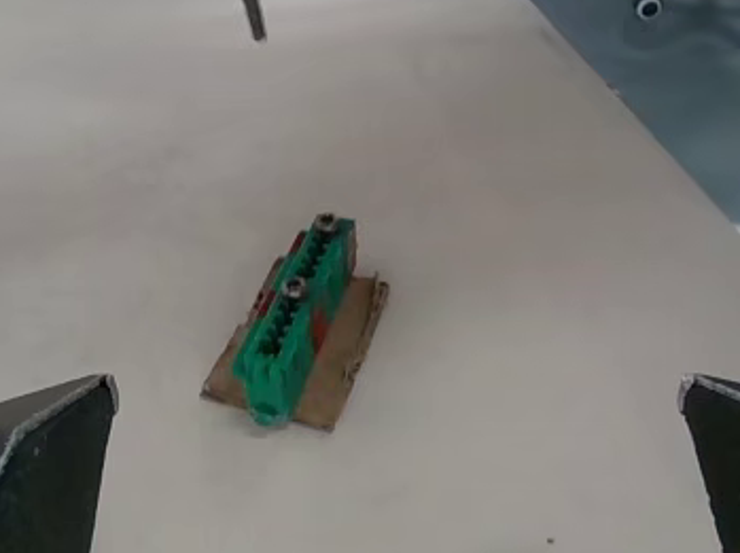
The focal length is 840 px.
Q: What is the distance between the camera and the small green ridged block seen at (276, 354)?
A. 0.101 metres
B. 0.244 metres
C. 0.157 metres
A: C
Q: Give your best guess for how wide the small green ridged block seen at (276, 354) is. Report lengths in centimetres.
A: 1.4 centimetres.
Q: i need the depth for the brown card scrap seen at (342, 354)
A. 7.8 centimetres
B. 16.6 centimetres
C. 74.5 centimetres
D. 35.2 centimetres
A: B
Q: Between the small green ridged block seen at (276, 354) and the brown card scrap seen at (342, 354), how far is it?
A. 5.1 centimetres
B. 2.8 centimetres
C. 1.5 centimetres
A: C
